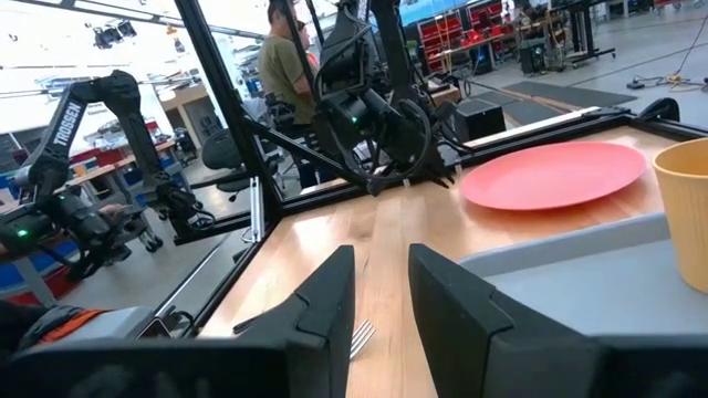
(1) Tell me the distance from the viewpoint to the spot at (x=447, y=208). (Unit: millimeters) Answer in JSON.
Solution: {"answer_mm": 588}
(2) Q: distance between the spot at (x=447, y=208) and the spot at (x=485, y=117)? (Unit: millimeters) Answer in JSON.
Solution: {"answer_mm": 2022}
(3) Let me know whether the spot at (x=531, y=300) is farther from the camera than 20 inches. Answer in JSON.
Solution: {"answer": false}
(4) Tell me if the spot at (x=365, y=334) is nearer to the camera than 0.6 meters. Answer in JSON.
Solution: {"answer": true}
